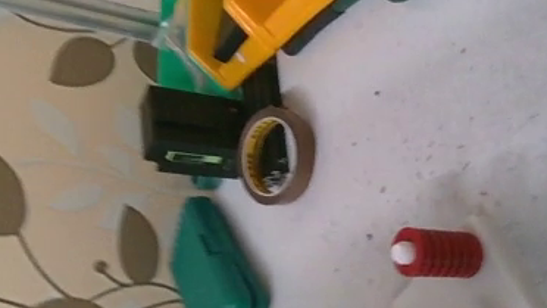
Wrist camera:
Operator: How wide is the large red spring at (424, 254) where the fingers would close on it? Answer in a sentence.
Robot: The span of the large red spring at (424, 254) from edge to edge is 3 cm.
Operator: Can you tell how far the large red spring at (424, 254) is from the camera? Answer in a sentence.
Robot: Seen from the camera, the large red spring at (424, 254) lies at a depth of 33 cm.
